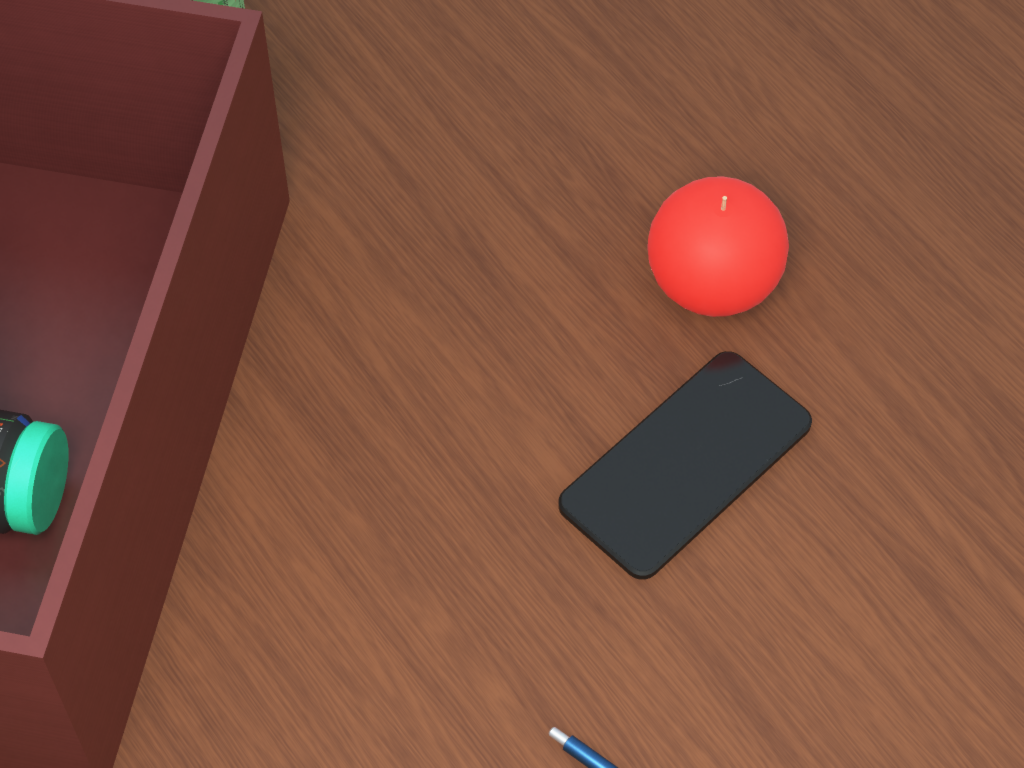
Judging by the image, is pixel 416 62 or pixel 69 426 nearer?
pixel 69 426

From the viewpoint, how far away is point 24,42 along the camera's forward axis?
121.6 centimetres

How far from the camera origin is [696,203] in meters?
1.22

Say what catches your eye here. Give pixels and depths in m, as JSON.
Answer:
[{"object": "plug", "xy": [580, 750], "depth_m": 1.121}]

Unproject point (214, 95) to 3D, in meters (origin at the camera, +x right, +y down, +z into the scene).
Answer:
(-0.165, -0.160, 1.222)

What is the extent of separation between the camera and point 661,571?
1183 millimetres

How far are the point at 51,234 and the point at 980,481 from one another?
0.55 m

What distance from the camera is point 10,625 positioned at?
1.16m

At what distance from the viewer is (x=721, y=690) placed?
1148 millimetres

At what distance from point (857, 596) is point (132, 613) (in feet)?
1.25

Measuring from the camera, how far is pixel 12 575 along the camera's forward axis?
46.41 inches

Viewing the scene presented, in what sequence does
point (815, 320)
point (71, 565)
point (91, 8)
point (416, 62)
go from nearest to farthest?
point (71, 565)
point (91, 8)
point (815, 320)
point (416, 62)

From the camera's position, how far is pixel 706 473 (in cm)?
120.5

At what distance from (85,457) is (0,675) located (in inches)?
9.23

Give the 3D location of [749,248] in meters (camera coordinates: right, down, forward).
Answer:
(0.131, -0.075, 1.213)

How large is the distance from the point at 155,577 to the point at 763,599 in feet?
1.05

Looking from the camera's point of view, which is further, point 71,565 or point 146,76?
point 146,76

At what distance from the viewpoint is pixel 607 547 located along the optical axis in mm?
1182
